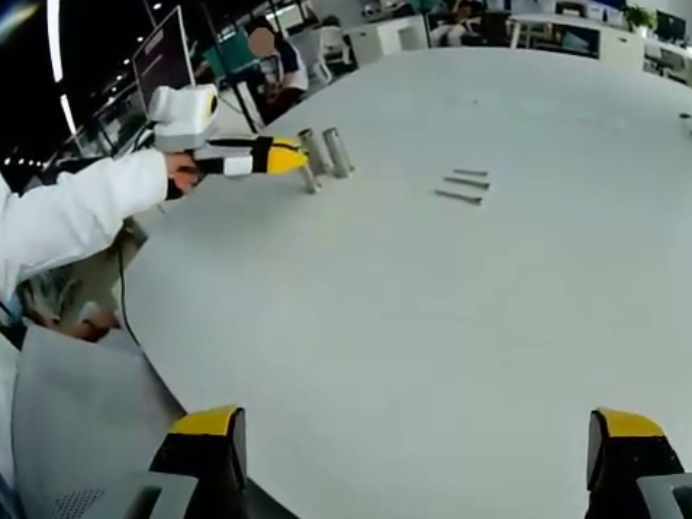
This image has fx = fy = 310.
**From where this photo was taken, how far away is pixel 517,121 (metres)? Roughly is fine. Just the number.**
0.37

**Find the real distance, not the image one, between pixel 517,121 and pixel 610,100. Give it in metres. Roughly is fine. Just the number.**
0.26

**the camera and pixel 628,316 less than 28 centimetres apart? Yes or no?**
yes

